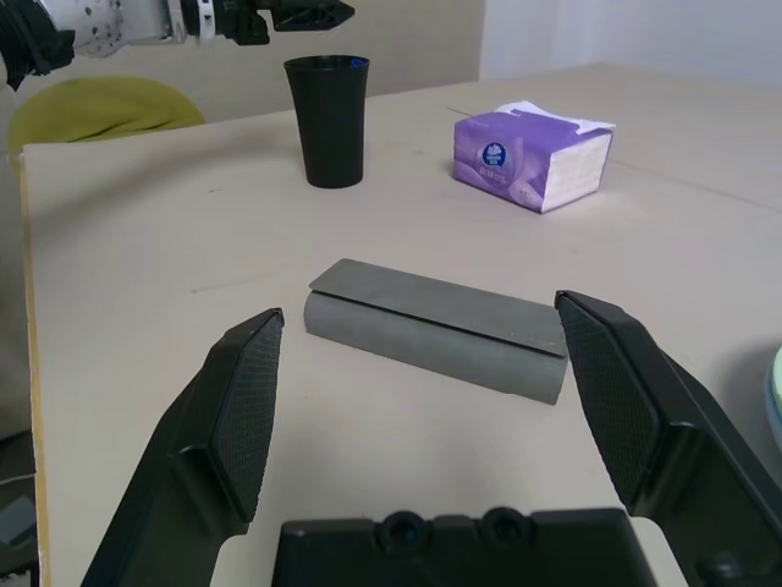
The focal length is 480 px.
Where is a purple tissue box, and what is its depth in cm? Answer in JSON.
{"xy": [530, 159], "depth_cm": 43.2}
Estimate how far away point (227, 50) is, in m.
1.004
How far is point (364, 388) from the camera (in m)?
0.273
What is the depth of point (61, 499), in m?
0.217
